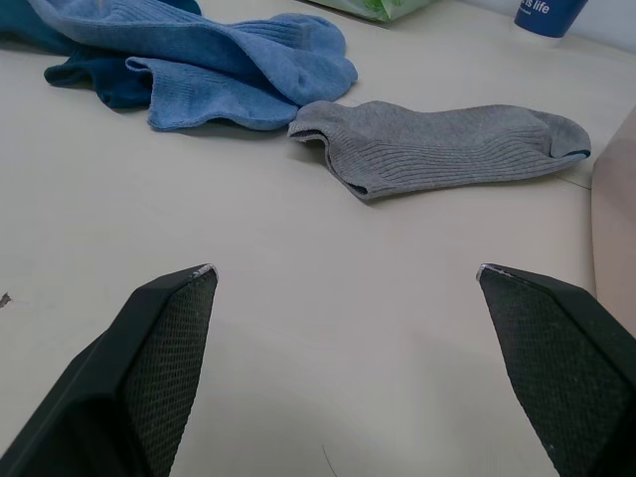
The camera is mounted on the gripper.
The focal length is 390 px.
**am i right that the point at (70, 293) is further from camera than the point at (97, 102)
(yes/no)**
no

**The point at (70, 293) from the point at (308, 60), distance?**
approx. 8.4 inches

**What's the depth of the point at (203, 80) in this frame?**
approx. 9.2 inches

**How far away from the viewer does the point at (308, 60) sit?**
approx. 10.6 inches

**Can you estimate how far the point at (411, 427) is from the point at (171, 275)?**
approx. 3.4 inches

**Camera-wise, the point at (299, 102) or the point at (171, 275), which is closer?**
the point at (171, 275)

**how far is it the point at (299, 102) to the point at (203, 80)**
approx. 2.4 inches

**More than 8 inches between the camera and the point at (411, 427)? (yes/no)**
no

